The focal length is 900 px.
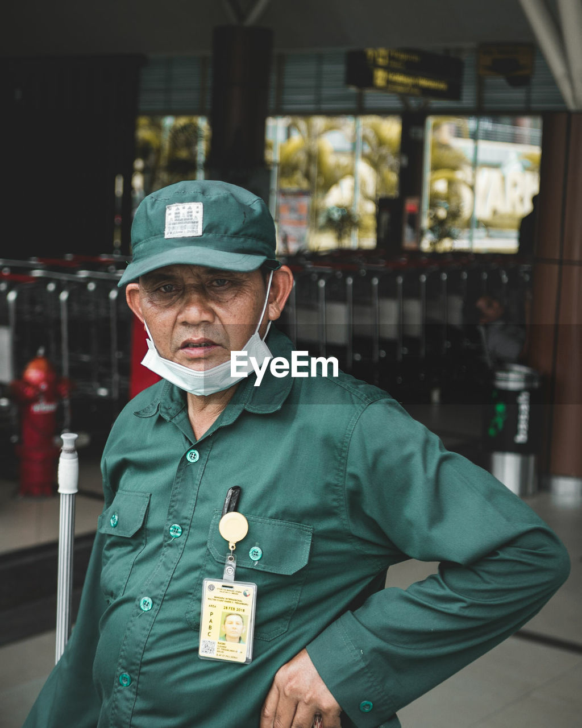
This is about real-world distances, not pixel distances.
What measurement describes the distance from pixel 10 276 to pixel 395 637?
5643 millimetres

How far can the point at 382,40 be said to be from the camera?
10609 millimetres

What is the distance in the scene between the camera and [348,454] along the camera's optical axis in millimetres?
1349

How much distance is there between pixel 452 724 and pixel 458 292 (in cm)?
679

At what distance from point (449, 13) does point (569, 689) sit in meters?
8.42

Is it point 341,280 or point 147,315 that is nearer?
point 147,315

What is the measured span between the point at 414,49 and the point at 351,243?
29.6 feet

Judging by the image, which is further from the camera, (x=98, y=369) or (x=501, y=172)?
(x=501, y=172)

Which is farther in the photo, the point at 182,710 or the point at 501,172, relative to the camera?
the point at 501,172

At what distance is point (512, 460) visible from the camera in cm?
624

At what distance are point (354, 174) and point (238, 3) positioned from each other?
487 inches

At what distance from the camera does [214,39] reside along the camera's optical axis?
1130 cm

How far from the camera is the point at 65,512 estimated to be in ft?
6.45

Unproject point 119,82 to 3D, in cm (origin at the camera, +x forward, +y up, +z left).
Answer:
(1408, 440, 269)

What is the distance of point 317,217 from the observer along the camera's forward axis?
2423 centimetres

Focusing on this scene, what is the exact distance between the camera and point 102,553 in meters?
1.71

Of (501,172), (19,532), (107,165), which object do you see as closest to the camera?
(19,532)

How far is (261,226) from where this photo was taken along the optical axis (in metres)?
1.44

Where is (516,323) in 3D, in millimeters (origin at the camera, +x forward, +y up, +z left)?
(7180, 324, -1803)

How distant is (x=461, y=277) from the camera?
31.4 feet

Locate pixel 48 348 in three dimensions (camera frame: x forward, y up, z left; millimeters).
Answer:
(6965, 121, 1881)

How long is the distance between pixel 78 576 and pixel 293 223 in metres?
17.7

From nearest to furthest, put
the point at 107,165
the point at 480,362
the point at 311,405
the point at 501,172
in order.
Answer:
the point at 311,405
the point at 480,362
the point at 107,165
the point at 501,172
